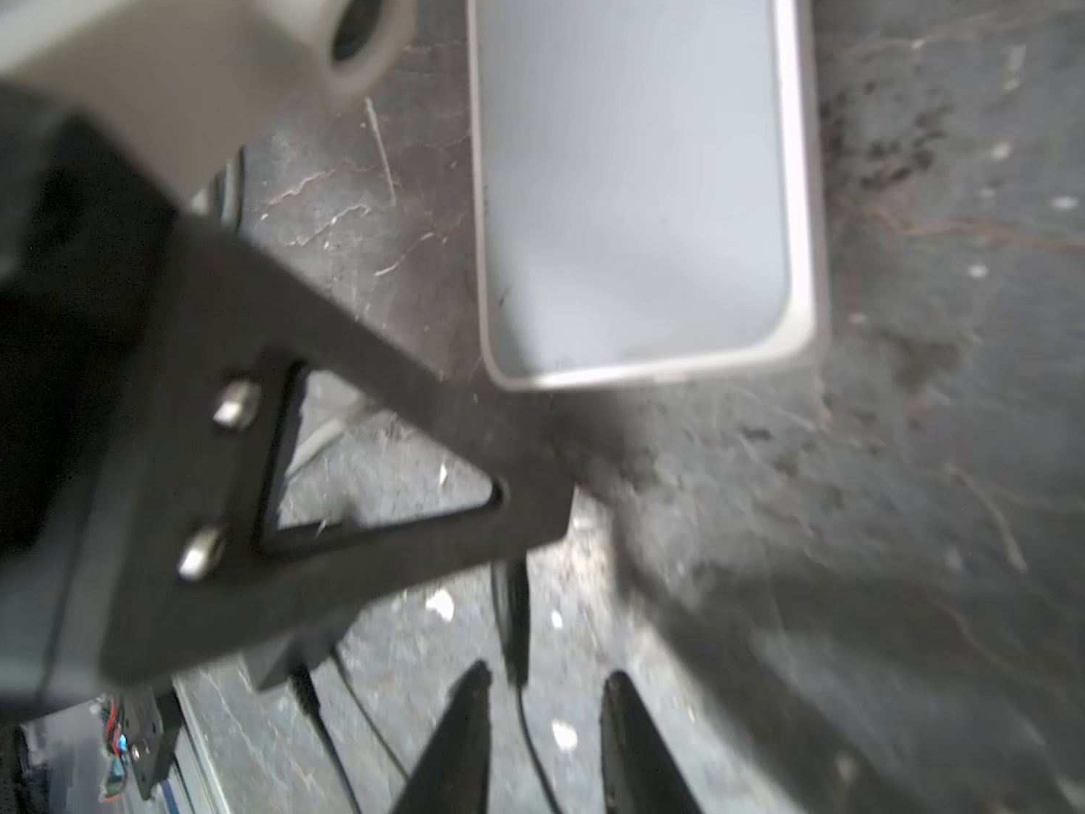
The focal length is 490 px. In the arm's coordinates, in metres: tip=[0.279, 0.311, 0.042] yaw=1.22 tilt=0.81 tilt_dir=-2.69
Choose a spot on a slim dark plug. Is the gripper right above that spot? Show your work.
Slim dark plug: pixel (511, 625)
Going straight down, the gripper lands at: (617, 642)
Error right in the image ~ -0.033 m
Error up in the image ~ -0.003 m
Image right, in the arm's axes = (cos(yaw), sin(yaw)) = (cos(1.22), sin(1.22)) = (0.344, 0.939)
Image up, in the arm's axes = (-sin(yaw), cos(yaw)) = (-0.939, 0.344)
Move = error right * image right + error up * image up = -0.033 * (0.344, 0.939) + (-0.003) * (-0.939, 0.344) = (-0.009, -0.032) m
New position = tip + move = (0.279, 0.311) + (-0.009, -0.032) = (0.270, 0.279) m
Distance to move = sqrt((-0.009)**2 + (-0.032)**2) = 0.033 m
Lined up (within 0.02 m)? 0.033 >= 0.02, so no
